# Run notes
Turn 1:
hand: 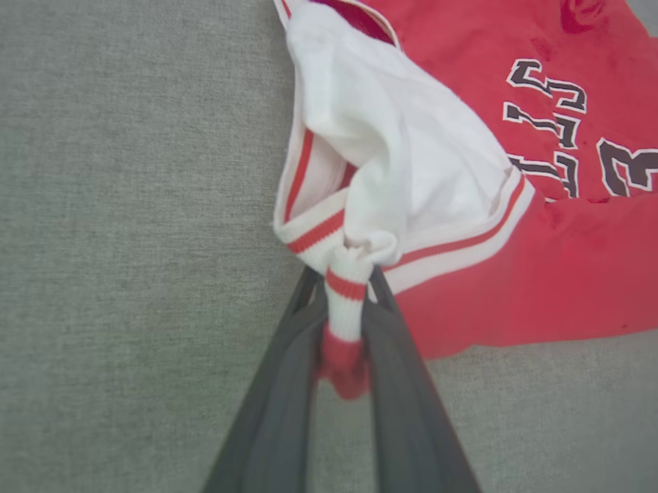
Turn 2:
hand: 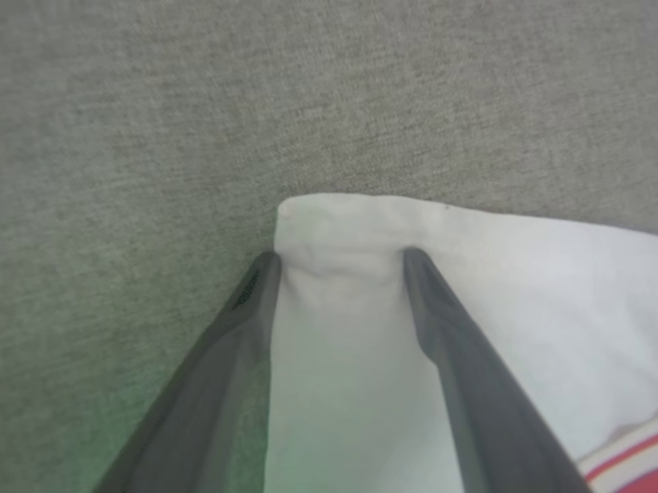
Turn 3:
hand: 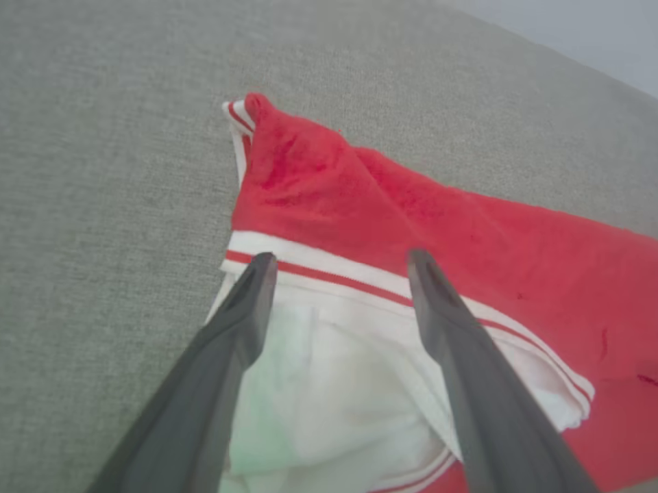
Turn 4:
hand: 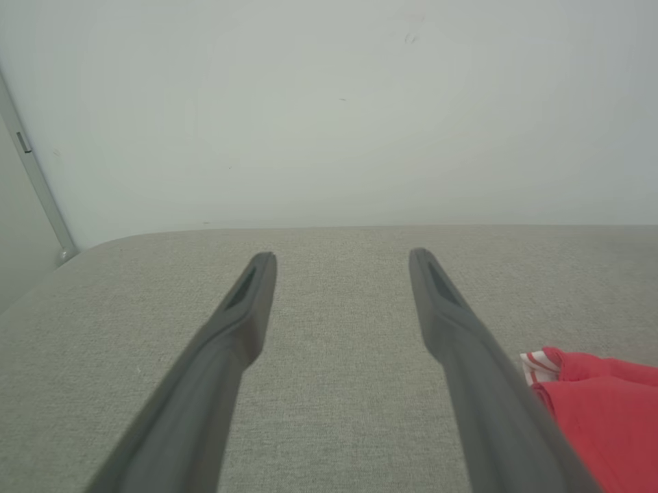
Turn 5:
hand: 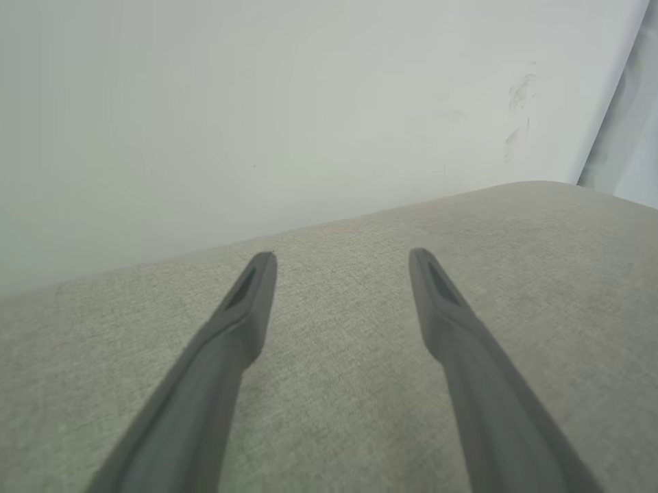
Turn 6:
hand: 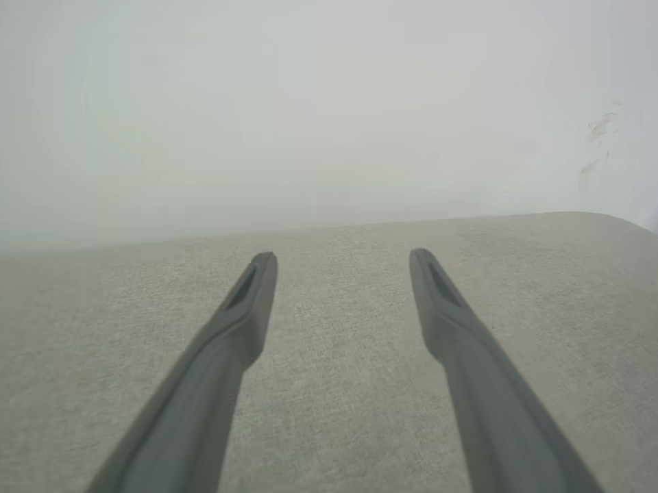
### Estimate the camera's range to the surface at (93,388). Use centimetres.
From where the picture was taken, the surface at (93,388) is about 20.6 cm away.

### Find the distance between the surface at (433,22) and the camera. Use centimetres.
Along the camera's viewing axis, the surface at (433,22) is 45.8 cm out.

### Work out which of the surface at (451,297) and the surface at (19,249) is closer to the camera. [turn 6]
Between the surface at (451,297) and the surface at (19,249), the lens is nearest to the surface at (451,297).

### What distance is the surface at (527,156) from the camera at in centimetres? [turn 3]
From where the picture was taken, the surface at (527,156) is about 23.1 cm away.

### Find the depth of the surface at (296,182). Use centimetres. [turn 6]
The surface at (296,182) lies at roughly 53.1 cm from the camera.

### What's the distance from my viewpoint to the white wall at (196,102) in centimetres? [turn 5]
Seen from the camera, the white wall at (196,102) lies at a depth of 33.3 cm.

